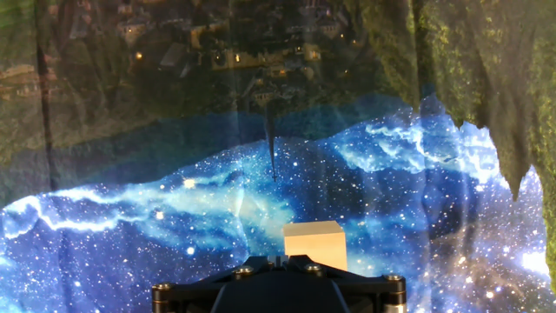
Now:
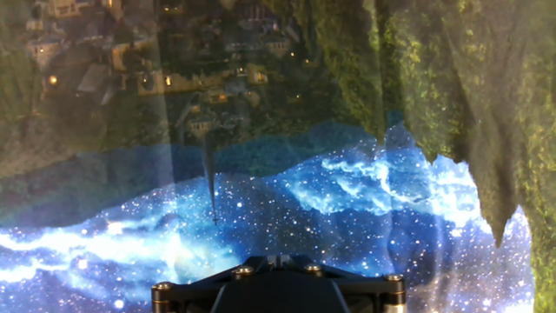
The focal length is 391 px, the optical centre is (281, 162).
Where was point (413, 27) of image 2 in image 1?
[442, 14]
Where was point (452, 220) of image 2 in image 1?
[476, 177]
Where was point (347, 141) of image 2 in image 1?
[387, 109]
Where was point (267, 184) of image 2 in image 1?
[318, 146]
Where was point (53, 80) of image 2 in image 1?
[139, 56]
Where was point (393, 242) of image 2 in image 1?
[426, 196]
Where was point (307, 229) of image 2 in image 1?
[353, 185]
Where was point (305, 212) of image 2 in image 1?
[351, 171]
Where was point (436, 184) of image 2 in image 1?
[463, 146]
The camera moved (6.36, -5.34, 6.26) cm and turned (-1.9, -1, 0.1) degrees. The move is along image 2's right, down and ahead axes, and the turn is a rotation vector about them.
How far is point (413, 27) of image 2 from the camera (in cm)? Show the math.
In image 1: (442, 14)
Lens distortion: small
Corrected for the turn = (442, 14) rotated by (1.9, 1, -0.1) degrees = (452, -2)
Shift in x = 452 − 413 = 39 px
Pixels from centre = 452 − 281 = 171 px
Depth = (focal length × move right − pixels from centre × move ahead) / shift = (391 × 6.36 − 171 × 6.26) / 39 = (2486.76 − 1070.46) / 39 = 1416.3 / 39 = 36.3 cm
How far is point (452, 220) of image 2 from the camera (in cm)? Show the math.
In image 1: (476, 177)
Lens distortion: small
Corrected for the turn = (476, 177) rotated by (1.9, 1, -0.1) degrees = (484, 164)
Shift in y = 164 − 220 = -56 px
Pixels from centre = 164 − 162 = 2 px
Depth = (focal length × move down − pixels from centre × move ahead) / shift = (391 × (-5.34) − 2 × 6.26) / (-56) = (-2087.94 − 12.52) / (-56) = -2100.46 / (-56) = 37.5 cm
